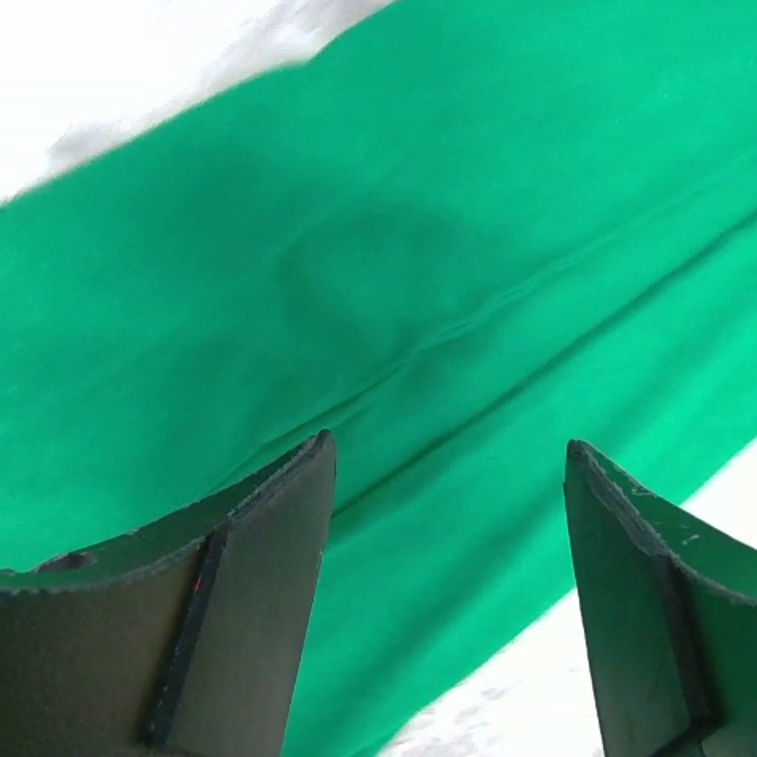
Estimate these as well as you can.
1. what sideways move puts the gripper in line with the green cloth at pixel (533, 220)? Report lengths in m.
0.026 to the right
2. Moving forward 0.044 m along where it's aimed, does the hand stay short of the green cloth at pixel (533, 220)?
Yes.
